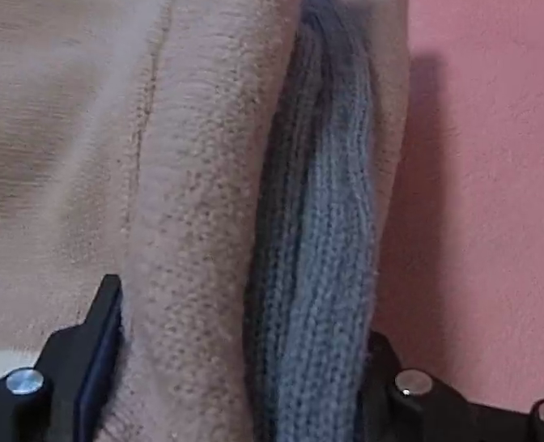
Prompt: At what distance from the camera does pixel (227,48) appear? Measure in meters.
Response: 0.09

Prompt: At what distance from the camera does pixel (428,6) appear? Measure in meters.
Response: 0.19

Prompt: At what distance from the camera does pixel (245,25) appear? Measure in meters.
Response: 0.09

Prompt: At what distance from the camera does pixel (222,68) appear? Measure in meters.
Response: 0.09

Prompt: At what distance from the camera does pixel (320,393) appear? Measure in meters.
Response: 0.08

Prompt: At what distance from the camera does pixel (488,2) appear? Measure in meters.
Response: 0.18

